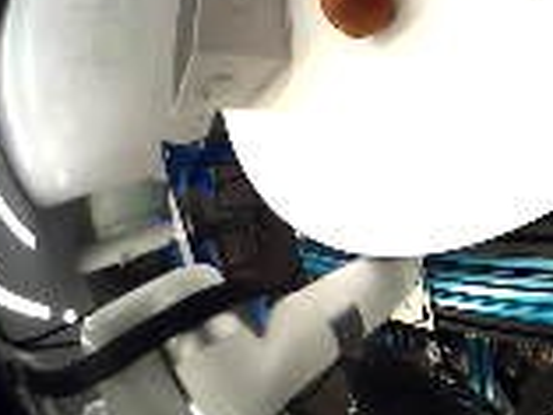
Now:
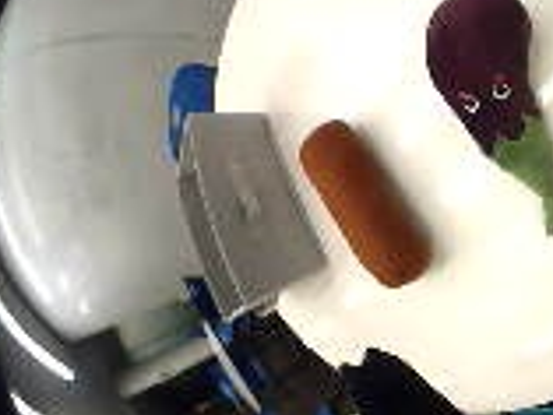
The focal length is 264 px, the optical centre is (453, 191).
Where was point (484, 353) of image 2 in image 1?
[422, 148]
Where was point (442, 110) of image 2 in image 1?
out of view
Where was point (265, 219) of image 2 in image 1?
out of view
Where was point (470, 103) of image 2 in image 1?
out of view
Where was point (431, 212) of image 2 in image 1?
out of view
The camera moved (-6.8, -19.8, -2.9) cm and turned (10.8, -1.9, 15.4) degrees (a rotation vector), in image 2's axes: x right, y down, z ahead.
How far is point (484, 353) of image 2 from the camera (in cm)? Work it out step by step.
In image 1: (422, 148)
Lens distortion: too large to triangulate
Estimated depth ≈ 31.5 cm
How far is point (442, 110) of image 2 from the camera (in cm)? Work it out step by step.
In image 1: out of view, so can't triangulate
Estimated depth ≈ 28.0 cm
